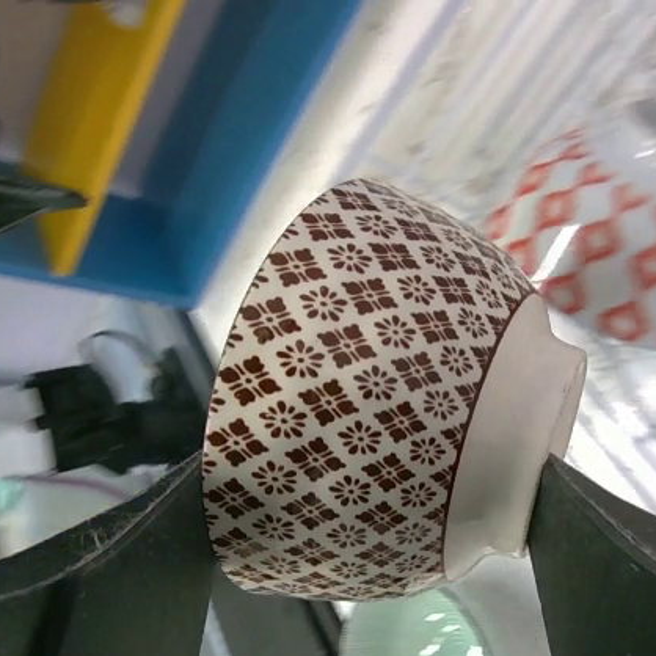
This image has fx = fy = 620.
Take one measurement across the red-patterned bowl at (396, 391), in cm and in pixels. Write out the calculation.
Real span ≈ 9.4 cm
Edge pixels: (309, 597), (467, 226)
Apparent span = sqrt((467 - 309)^2 + (597 - 226)^2) = 403 px
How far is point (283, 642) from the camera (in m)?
0.500
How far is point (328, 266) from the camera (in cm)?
12.3
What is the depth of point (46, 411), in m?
0.494
